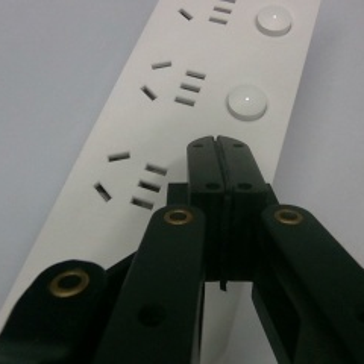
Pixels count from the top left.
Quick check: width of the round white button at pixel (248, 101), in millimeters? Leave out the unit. 15
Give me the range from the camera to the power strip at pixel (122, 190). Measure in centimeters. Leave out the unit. 11.6
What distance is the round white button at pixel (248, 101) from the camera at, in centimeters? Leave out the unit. 12.4
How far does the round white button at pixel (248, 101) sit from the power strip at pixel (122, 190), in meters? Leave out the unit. 0.057
